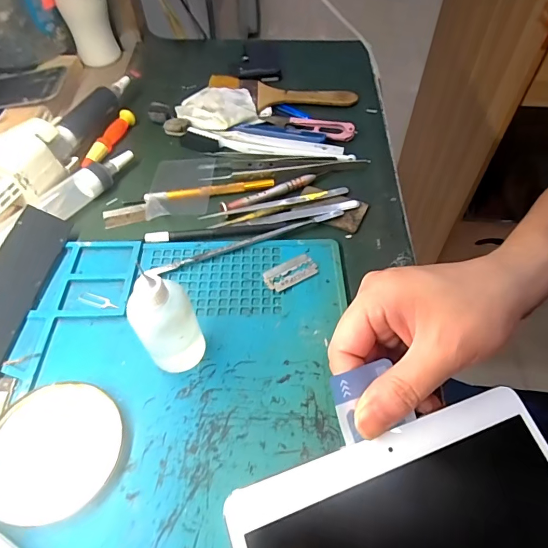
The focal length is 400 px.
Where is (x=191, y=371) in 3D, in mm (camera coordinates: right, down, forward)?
(-53, 64, 267)

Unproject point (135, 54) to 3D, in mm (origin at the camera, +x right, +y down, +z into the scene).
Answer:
(-175, -281, 523)

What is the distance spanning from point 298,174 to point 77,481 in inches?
11.20

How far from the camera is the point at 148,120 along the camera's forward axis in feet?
1.428

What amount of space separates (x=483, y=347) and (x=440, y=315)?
26 millimetres

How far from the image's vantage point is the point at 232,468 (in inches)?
9.13

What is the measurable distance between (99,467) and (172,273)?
5.45 inches

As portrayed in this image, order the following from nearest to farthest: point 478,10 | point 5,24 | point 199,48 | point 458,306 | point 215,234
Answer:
point 458,306
point 215,234
point 5,24
point 199,48
point 478,10

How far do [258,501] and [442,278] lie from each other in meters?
0.143

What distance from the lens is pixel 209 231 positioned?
0.338 meters

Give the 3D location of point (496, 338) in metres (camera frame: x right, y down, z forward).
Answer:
(0.114, 0.033, 0.200)

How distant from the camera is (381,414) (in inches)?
7.92

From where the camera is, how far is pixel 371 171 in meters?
0.379

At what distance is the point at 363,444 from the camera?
20.4 centimetres

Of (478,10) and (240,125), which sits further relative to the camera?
(478,10)

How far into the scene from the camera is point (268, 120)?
16.85 inches

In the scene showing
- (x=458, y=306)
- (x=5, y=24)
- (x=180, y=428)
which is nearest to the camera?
(x=458, y=306)

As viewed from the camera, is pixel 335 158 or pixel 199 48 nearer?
pixel 335 158

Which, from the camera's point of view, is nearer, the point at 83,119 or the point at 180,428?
the point at 180,428

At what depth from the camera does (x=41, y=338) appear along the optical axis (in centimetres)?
28.3

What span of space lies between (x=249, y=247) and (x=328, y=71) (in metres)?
0.273

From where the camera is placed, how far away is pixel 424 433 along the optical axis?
0.692 feet

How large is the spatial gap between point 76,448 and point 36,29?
458 millimetres
